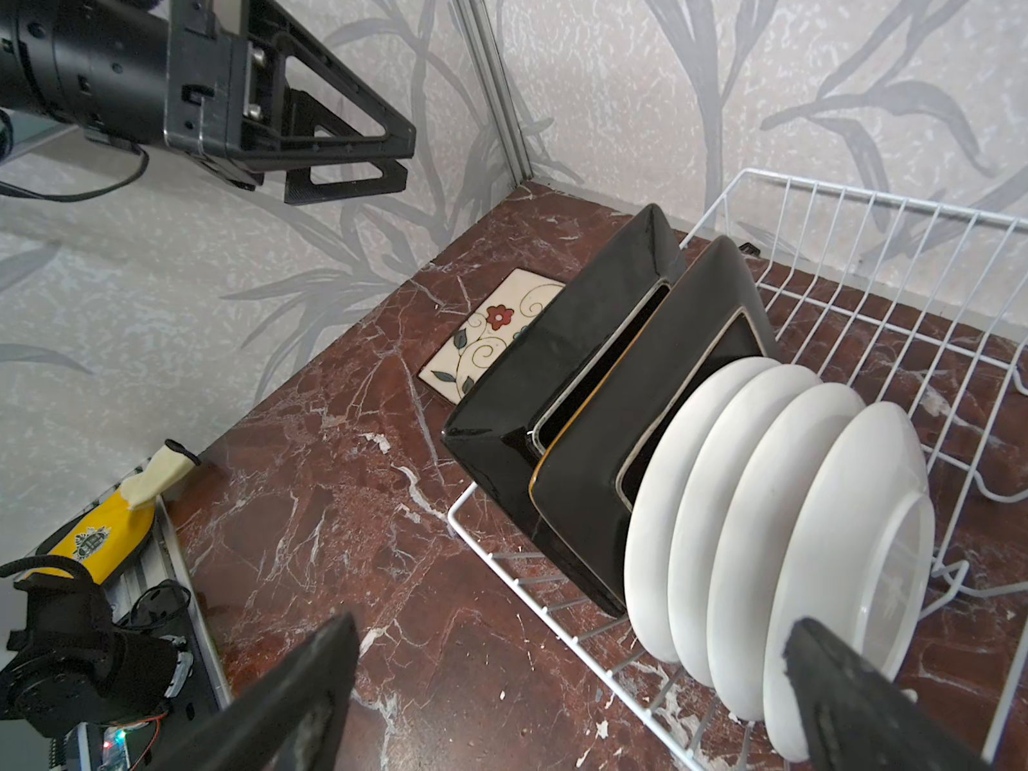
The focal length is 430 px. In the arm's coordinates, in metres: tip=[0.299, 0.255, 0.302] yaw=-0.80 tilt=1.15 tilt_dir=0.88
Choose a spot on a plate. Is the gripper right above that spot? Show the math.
Plate: pixel (784, 461)
Where the gripper would land: (656, 717)
Error right in the image: about 0.089 m
Error up in the image: about 0.088 m
Image right, in the arm's axes = (cos(yaw), sin(yaw)) = (cos(-0.80), sin(-0.80)) = (0.697, -0.717)
Image up, in the arm's axes = (-sin(yaw), cos(yaw)) = (0.717, 0.697)
Move = error right * image right + error up * image up = 0.089 * (0.697, -0.717) + 0.088 * (0.717, 0.697) = (0.125, -0.002) m
Goal = tip + move = (0.299, 0.255) + (0.125, -0.002) = (0.424, 0.253) m
Length of the move = sqrt(0.125^2 + (-0.002)^2) = 0.125 m
Lined up (within 0.02 m)? 0.125 >= 0.02, so no
